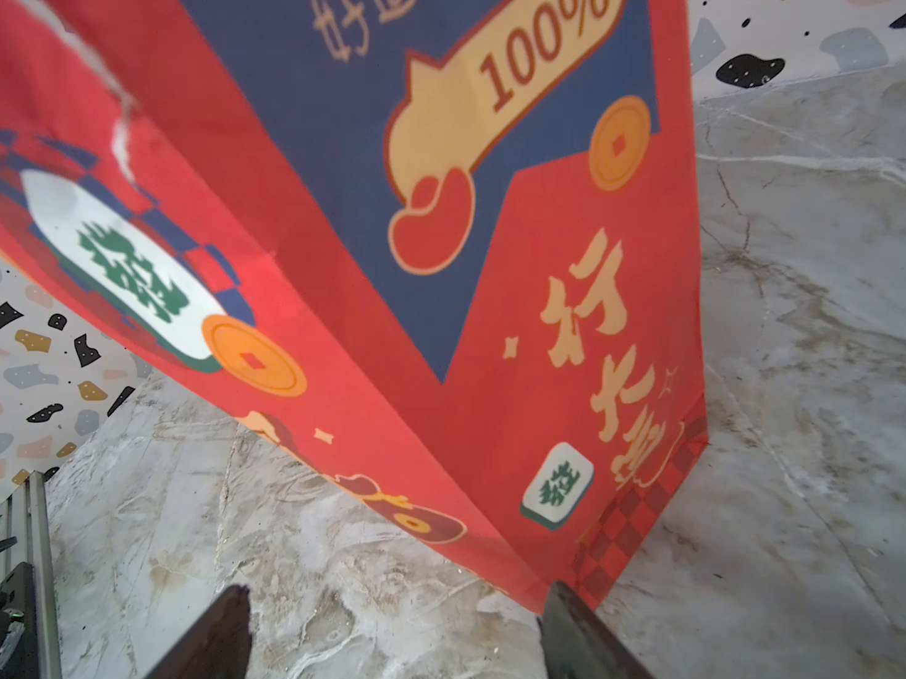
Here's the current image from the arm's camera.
- Please report the left/right offset of the red bag near (365, 207) from the gripper.
- 0.6 centimetres to the left.
- In the hand cam, gripper up or down to aim squarely at the red bag near (365, 207)?
- Up.
- How far forward until the jaws are level with the red bag near (365, 207)?
- 1.1 centimetres.
